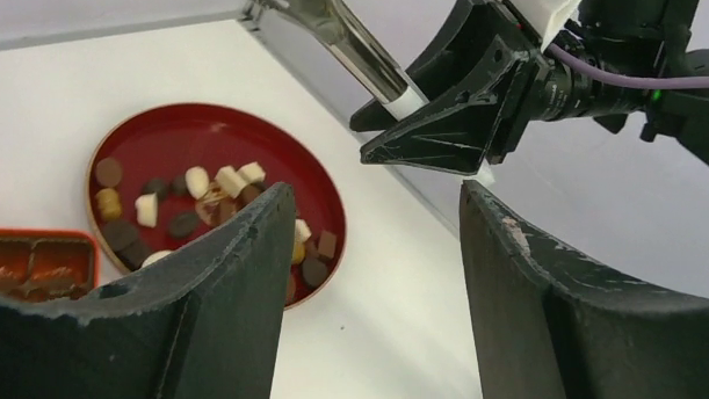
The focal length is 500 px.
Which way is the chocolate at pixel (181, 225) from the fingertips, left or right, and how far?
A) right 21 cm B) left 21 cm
B
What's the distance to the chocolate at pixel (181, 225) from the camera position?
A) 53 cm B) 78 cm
A
